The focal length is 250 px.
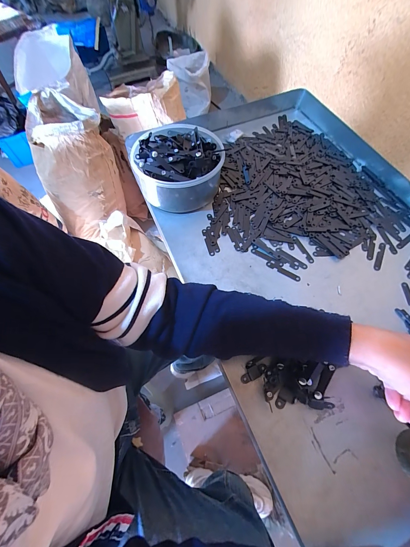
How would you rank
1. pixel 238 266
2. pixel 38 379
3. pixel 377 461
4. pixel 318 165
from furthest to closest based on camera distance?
pixel 318 165 > pixel 238 266 > pixel 377 461 > pixel 38 379

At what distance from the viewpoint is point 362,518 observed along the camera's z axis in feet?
0.794

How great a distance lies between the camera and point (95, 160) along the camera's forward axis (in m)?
0.998

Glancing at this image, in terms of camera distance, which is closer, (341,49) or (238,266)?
(238,266)

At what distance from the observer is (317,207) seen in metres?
0.414

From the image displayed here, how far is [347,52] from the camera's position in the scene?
1.247 metres

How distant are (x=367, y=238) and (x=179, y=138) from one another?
336mm

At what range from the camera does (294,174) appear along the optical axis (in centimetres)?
46.0

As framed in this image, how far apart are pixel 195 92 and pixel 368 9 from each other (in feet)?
4.065

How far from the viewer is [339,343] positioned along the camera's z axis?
0.778ft

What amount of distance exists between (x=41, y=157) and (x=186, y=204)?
906 mm

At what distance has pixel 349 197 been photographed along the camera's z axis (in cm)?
43.0

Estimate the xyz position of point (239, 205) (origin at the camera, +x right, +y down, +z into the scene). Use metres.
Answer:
(0.057, -0.118, 0.427)

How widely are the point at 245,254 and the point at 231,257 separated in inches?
0.89

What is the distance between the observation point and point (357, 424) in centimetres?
28.1

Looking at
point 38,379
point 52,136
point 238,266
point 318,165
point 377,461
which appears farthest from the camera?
point 52,136

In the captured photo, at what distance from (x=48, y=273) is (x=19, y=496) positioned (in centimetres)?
13.4

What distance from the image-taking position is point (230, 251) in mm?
386

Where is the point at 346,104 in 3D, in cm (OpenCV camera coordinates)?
(72.4, -87.2, 128.7)

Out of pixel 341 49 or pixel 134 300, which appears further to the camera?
pixel 341 49

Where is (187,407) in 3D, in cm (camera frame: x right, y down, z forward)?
(-7.5, 54.3, 101.4)

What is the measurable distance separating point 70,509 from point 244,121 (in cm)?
66.7

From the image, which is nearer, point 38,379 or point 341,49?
point 38,379
